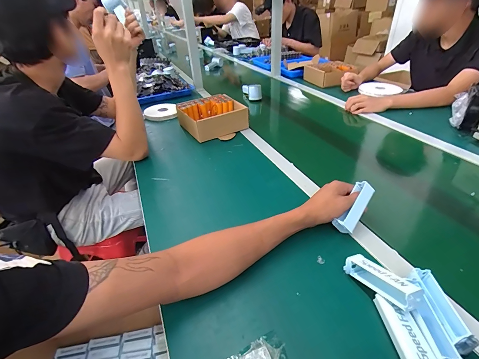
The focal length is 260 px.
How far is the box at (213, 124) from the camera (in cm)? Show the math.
Opposite edges: (179, 123), (248, 113)
Real size ≈ 23.9 cm
Size in the image = √((248 − 179)² + (123 − 113)²) = 70 px
Depth = focal length × real size / size in the image = 260 × 23.9 / 70 = 88.8 cm
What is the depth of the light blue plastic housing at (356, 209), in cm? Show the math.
Opposite edges: (368, 183), (339, 231)
Real size ≈ 10.6 cm
Size in the image = √((368 − 339)² + (231 − 183)²) = 56 px
Depth = focal length × real size / size in the image = 260 × 10.6 / 56 = 49.2 cm
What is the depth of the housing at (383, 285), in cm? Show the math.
Opposite edges: (345, 259), (418, 303)
Real size ≈ 12.0 cm
Size in the image = √((418 − 345)² + (303 − 259)²) = 85 px
Depth = focal length × real size / size in the image = 260 × 12.0 / 85 = 36.7 cm
